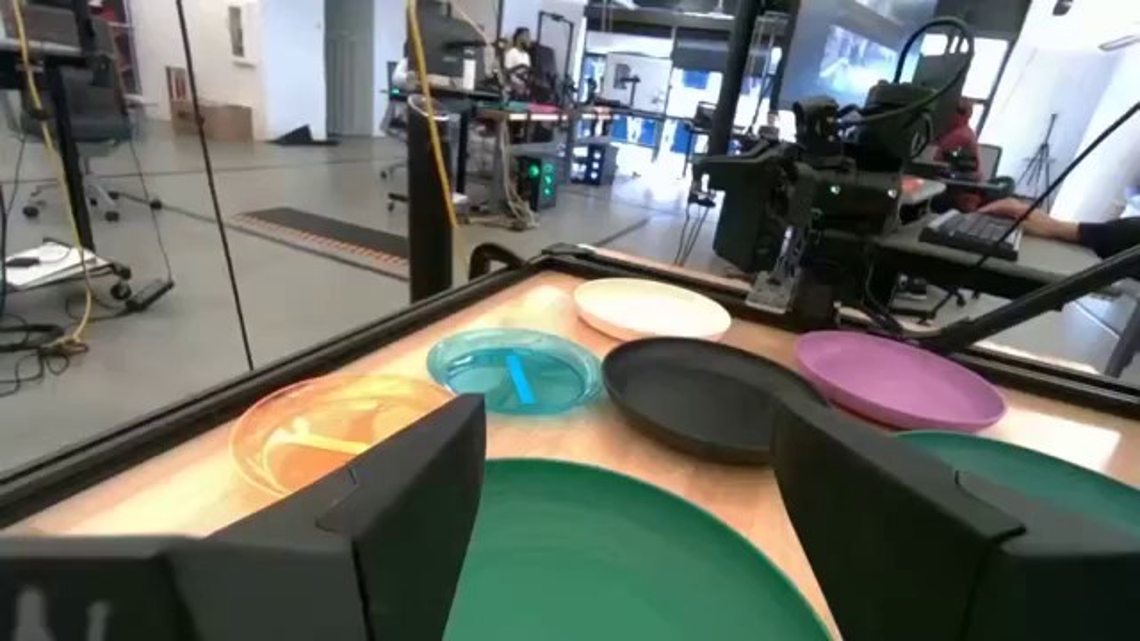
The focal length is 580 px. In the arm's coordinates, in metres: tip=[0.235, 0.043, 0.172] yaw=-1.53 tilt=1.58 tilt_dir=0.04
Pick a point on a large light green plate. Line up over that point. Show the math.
Large light green plate: pixel (602, 561)
Where the gripper would land: below the image
Offset right in the image ~ 0.028 m
Offset up in the image ~ 0.158 m
Image right, in the arm's axes = (cos(yaw), sin(yaw)) = (cos(-1.53), sin(-1.53)) = (0.041, -0.999)
Image up, in the arm's axes = (-sin(yaw), cos(yaw)) = (0.999, 0.041)
Move = offset right * image right + offset up * image up = 0.028 * (0.041, -0.999) + 0.158 * (0.999, 0.041) = (0.159, -0.021) m
Goal = tip + move = (0.235, 0.043) + (0.159, -0.021) = (0.394, 0.022) m
Distance to move = sqrt(0.159**2 + (-0.021)**2) = 0.160 m
Already lined up (within 0.02 m)? 0.160 >= 0.02, so no
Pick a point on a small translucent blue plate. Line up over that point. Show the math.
Small translucent blue plate: pixel (531, 373)
Where the gripper would land: below the image
Offset right in the image ~ -0.028 m
Offset up in the image ~ 0.392 m
Image right, in the arm's axes = (cos(yaw), sin(yaw)) = (cos(-1.53), sin(-1.53)) = (0.041, -0.999)
Image up, in the arm's axes = (-sin(yaw), cos(yaw)) = (0.999, 0.041)
Move = offset right * image right + offset up * image up = -0.028 * (0.041, -0.999) + 0.392 * (0.999, 0.041) = (0.390, 0.044) m
Goal = tip + move = (0.235, 0.043) + (0.390, 0.044) = (0.625, 0.087) m
Distance to move = sqrt(0.390**2 + 0.044**2) = 0.392 m
Already lined up (within 0.02 m)? 0.392 >= 0.02, so no
